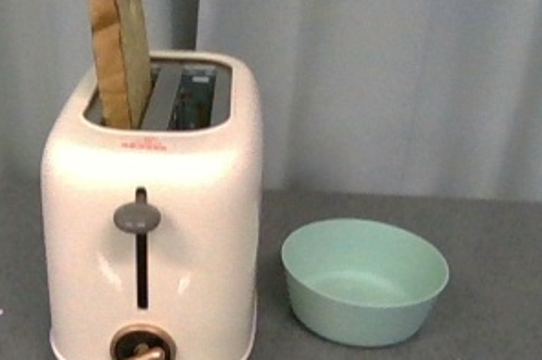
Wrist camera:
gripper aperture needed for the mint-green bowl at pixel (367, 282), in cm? Roughly 11 centimetres.
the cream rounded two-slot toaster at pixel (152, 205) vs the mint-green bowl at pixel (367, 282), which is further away My answer is the mint-green bowl.
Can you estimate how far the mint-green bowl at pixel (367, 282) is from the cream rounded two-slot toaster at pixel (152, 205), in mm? Roughly 253 millimetres in a straight line.
